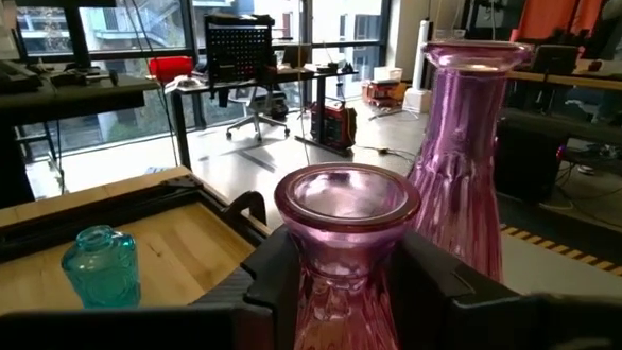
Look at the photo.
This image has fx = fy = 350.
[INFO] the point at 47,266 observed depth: 449 millimetres.
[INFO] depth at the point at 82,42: 1165 millimetres.
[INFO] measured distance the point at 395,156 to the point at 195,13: 2375 millimetres.
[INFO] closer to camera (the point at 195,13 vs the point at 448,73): The point at 448,73.
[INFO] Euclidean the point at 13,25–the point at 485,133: 1410 millimetres.
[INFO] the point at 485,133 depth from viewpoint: 123 millimetres.
